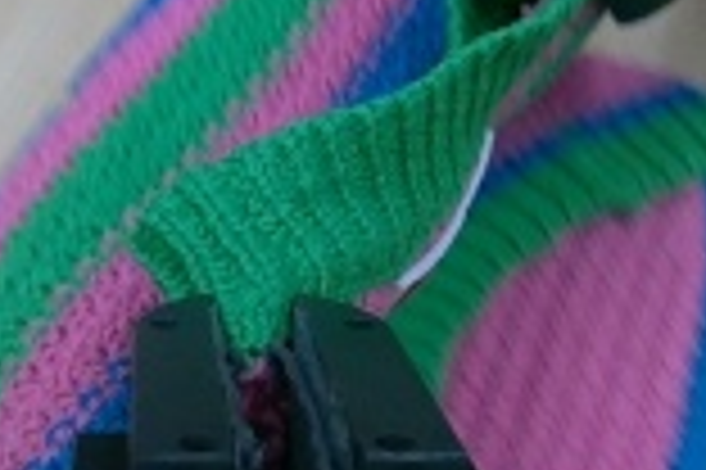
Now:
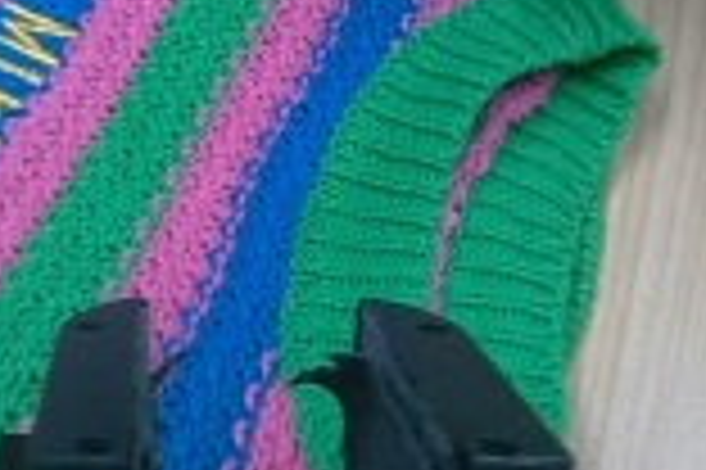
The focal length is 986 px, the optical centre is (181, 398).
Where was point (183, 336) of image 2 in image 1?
out of view
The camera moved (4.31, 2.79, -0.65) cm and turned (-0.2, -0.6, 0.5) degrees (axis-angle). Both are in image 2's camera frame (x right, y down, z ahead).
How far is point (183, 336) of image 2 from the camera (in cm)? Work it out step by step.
Match in image 1: out of view, so can't triangulate
Depth ~ 14.9 cm
